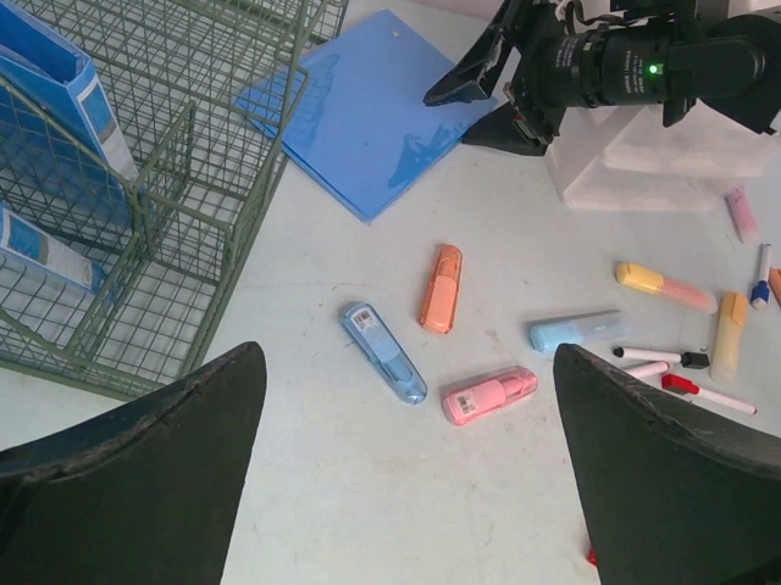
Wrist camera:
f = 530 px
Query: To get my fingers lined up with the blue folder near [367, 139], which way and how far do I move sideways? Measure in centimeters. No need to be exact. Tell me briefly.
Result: 4 cm left, approximately.
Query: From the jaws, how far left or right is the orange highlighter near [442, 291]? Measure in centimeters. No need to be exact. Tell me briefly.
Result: Approximately 3 cm right.
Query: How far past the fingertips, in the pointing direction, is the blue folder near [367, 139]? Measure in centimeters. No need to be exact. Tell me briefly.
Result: 34 cm more.
